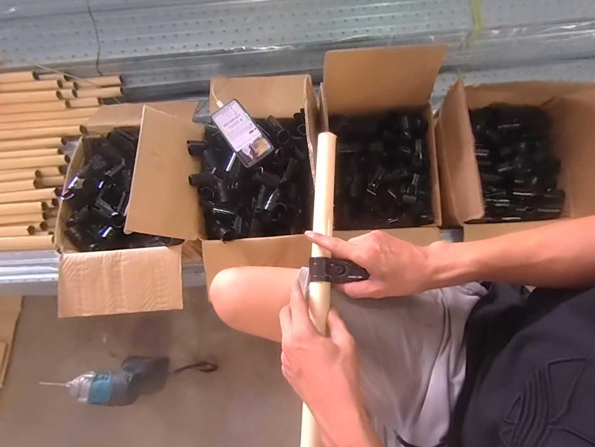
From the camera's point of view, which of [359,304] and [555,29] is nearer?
[359,304]

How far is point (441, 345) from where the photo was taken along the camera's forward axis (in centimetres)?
39.6

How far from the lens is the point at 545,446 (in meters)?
0.249

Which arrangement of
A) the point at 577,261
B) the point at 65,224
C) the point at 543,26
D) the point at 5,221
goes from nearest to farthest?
1. the point at 577,261
2. the point at 65,224
3. the point at 5,221
4. the point at 543,26

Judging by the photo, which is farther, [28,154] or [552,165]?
[28,154]

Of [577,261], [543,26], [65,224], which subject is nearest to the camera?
[577,261]

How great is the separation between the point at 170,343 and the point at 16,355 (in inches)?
16.94

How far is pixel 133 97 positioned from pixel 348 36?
2.278ft

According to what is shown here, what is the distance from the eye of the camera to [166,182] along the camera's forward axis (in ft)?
2.214

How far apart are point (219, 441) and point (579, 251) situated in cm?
85.2

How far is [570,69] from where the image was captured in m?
1.036

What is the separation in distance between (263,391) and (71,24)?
1168mm

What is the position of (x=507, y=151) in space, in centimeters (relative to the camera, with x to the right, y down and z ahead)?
(52.2, -17.8, 77.6)

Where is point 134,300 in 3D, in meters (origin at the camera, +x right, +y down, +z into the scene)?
(-0.341, 0.161, 0.651)

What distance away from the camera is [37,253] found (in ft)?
2.620

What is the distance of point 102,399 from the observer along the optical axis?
607 mm

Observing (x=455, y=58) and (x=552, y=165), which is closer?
(x=552, y=165)

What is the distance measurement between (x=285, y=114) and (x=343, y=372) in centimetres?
63.2

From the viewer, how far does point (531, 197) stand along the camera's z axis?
772 millimetres

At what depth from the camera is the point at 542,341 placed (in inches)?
12.15

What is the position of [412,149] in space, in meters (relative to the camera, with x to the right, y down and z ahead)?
(0.289, -0.185, 0.781)

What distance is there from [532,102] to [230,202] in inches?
32.01

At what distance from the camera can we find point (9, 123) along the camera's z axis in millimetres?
888
